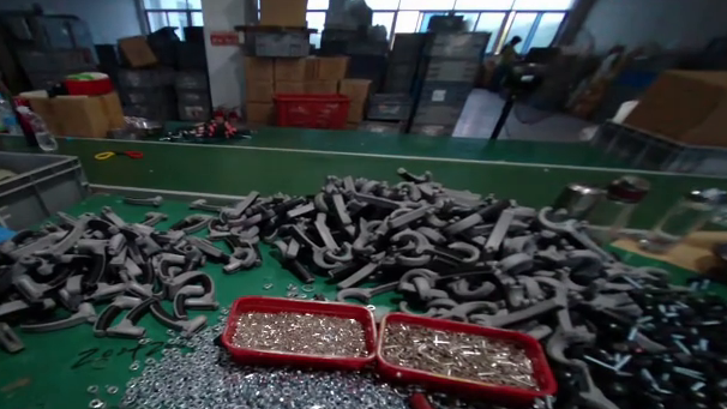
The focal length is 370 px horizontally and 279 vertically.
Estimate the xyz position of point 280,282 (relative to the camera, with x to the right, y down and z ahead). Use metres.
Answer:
(-0.155, 0.193, 0.671)

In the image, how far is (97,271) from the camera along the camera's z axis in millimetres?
537

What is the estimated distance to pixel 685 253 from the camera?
3.212ft

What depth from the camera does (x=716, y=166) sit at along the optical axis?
1695mm

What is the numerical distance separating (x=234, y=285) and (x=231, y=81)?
4545mm

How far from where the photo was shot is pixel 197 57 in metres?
7.162

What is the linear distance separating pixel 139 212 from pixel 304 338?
0.705 metres

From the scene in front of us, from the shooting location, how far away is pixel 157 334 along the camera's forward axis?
46.8 centimetres

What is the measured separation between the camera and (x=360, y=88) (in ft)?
15.082

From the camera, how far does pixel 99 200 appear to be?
0.958m

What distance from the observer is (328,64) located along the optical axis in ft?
14.493

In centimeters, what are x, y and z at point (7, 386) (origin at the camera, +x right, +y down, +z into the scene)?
(-44.9, 29.8, 33.5)

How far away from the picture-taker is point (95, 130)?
5.183ft

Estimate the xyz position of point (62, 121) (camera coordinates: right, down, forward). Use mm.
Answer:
(-1242, -472, 1478)
